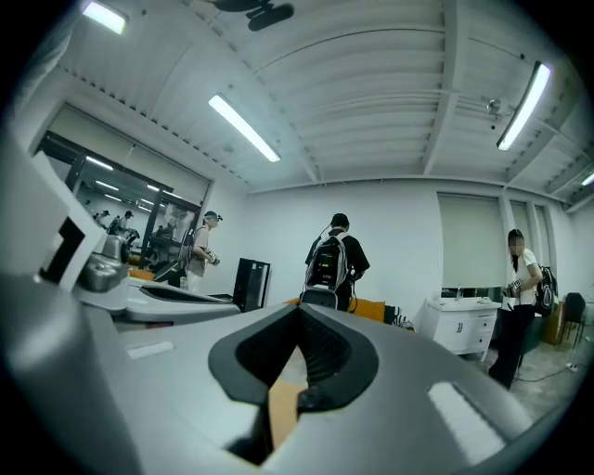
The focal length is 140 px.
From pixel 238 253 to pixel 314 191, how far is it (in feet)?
7.40

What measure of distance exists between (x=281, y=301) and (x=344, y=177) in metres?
2.45

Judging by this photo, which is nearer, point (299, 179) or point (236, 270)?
point (299, 179)

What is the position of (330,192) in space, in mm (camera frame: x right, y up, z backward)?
(577, 773, -2442)

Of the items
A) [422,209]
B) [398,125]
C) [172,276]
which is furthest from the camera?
[172,276]

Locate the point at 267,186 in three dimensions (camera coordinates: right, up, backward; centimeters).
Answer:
(-71.6, 113.1, -307.8)

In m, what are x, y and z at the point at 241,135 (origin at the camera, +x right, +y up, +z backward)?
(-0.859, 1.494, -1.762)

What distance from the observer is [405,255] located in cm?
169.3

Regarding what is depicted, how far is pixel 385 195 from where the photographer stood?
1.98 meters

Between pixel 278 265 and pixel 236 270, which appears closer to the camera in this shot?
pixel 278 265

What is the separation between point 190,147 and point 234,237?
2117mm

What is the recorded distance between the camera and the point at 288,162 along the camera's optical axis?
2.29m

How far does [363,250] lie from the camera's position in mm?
1995

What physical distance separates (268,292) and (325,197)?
2109 mm

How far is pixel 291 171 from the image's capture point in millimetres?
2528

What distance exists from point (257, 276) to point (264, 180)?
205.6 centimetres

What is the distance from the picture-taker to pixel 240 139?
1847 millimetres

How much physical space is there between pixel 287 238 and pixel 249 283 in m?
1.08

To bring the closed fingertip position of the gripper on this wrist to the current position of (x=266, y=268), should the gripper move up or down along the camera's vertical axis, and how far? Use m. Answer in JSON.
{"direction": "down", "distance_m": 0.585}

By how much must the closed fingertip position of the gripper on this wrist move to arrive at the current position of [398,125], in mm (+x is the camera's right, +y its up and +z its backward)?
(1172, 1335, -1070)

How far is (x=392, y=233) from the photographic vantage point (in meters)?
1.84

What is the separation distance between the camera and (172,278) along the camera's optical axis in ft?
6.76

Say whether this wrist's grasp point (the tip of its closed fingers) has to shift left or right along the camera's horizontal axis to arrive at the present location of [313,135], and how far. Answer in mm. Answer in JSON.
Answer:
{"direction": "right", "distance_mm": 199}

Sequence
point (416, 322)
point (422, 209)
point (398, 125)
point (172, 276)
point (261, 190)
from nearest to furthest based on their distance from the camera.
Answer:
point (398, 125)
point (416, 322)
point (422, 209)
point (172, 276)
point (261, 190)

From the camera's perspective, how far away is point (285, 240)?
2.65m

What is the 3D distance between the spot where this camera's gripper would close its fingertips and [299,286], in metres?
2.39

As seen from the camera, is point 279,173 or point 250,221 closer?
point 279,173
